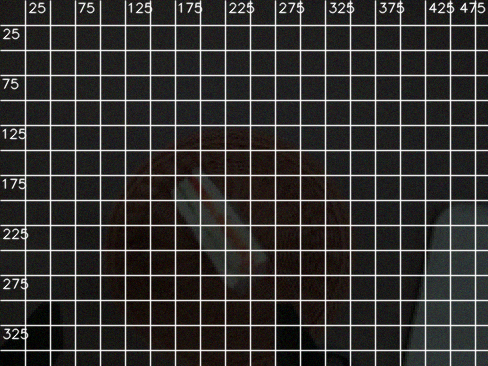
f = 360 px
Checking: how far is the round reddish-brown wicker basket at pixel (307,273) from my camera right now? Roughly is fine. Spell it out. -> Forty-six centimetres
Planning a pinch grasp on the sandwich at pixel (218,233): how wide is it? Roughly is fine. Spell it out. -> Five centimetres
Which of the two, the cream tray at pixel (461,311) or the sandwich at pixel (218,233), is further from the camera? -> The cream tray
